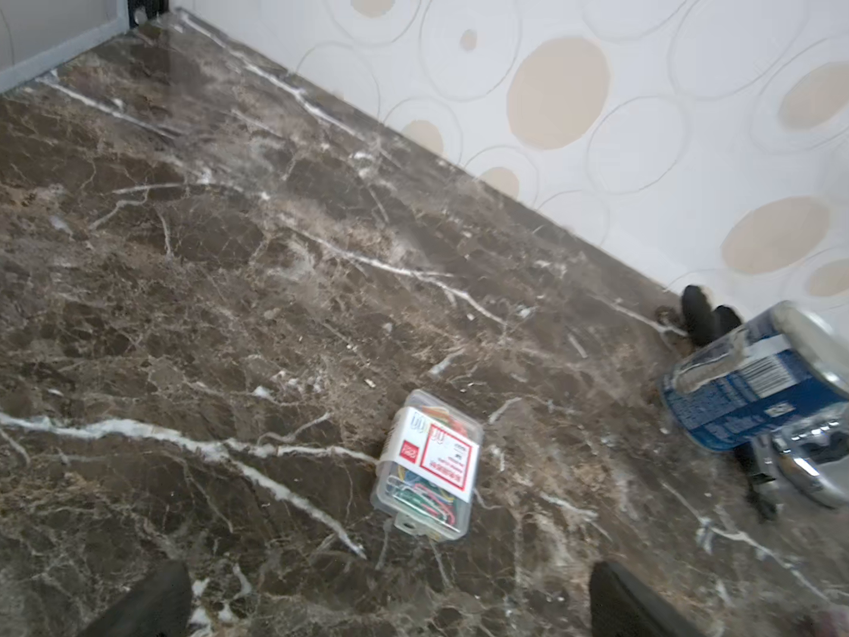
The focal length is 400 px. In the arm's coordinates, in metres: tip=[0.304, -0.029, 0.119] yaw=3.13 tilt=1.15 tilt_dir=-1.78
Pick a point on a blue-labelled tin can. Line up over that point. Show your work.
Blue-labelled tin can: at (747, 383)
Where the gripper would land: (285, 626)
Offset right in the picture ~ 0.341 m
Offset up in the picture ~ 0.161 m
Picture right, in the arm's axes = (cos(yaw), sin(yaw)) = (cos(3.13), sin(3.13)) = (-1.000, 0.012)
Picture up, in the arm's axes = (-sin(yaw), cos(yaw)) = (-0.012, -1.000)
Move = offset right * picture right + offset up * picture up = 0.341 * (-1.000, 0.012) + 0.161 * (-0.012, -1.000) = (-0.343, -0.157) m
New position = tip + move = (0.304, -0.029) + (-0.343, -0.157) = (-0.039, -0.186) m
Distance to move = sqrt((-0.343)**2 + (-0.157)**2) = 0.377 m
Lined up to begin with (within 0.02 m)? 0.377 >= 0.02, so no
